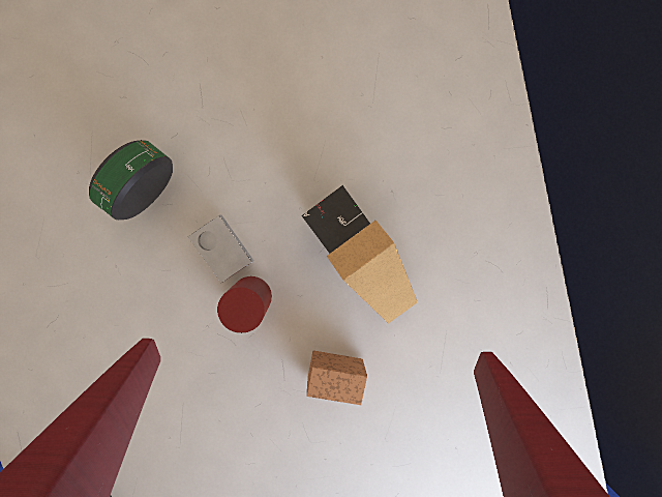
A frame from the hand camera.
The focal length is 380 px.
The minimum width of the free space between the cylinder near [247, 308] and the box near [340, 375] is 7.6 cm.
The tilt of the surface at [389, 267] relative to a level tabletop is 59°.
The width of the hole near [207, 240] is 2.2 cm.
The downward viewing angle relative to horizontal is 83°.
